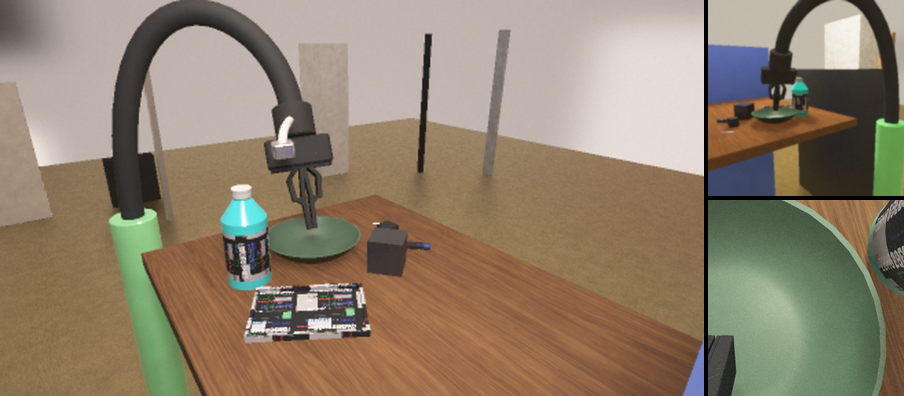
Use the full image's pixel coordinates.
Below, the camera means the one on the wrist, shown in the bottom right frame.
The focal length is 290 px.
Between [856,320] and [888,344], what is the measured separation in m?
0.038

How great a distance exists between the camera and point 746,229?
17.3 centimetres

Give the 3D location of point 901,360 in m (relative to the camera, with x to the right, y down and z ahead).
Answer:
(0.062, 0.040, 0.188)

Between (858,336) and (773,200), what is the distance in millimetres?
90

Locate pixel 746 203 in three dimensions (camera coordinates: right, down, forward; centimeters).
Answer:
(-3.4, -5.3, 15.9)

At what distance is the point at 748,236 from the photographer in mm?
175

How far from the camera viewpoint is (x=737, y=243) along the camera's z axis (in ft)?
0.584

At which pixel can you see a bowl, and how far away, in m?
(763, 297), 0.185 m

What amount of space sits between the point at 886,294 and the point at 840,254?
49 mm

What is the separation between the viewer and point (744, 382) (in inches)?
7.35

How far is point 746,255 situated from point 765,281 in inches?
0.81

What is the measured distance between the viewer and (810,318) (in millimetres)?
185

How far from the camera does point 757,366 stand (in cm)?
18.6

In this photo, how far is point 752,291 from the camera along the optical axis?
18.5 cm

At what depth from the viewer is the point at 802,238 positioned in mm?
166
